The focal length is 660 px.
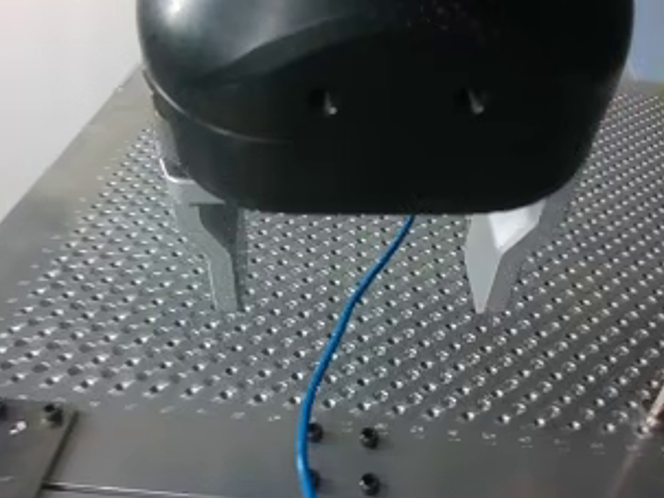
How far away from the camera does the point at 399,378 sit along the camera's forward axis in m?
0.405

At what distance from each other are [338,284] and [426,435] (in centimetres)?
14.6

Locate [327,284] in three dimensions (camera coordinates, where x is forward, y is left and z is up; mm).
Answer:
(481, 3, -25)

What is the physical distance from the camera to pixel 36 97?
146.0 cm

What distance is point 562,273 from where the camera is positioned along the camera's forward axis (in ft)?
1.700

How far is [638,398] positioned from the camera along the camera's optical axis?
409 millimetres

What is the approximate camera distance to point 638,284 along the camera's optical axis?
0.515 metres

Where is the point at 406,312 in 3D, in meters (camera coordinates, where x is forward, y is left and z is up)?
(0.463, -0.052, -0.044)

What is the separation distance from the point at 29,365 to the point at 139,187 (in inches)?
8.92

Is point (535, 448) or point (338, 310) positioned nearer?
point (535, 448)

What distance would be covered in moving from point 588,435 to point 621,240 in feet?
0.786

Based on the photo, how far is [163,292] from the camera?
45.6 centimetres

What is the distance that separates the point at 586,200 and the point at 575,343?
217 mm

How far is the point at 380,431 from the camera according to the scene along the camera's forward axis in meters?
0.369

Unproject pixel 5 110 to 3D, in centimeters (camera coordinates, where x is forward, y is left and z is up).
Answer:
(148.1, 73.0, 30.9)

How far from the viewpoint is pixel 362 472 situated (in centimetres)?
34.3

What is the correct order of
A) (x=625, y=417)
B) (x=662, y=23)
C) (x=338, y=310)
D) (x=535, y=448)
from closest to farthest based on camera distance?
(x=535, y=448) < (x=625, y=417) < (x=338, y=310) < (x=662, y=23)

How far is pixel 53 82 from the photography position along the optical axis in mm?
1439

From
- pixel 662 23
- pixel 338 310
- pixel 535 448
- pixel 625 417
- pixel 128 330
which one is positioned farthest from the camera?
pixel 662 23

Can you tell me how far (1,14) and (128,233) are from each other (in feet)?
3.605

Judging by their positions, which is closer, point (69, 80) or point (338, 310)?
point (338, 310)

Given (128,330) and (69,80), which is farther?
(69,80)

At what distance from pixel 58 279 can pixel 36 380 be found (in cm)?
10.0
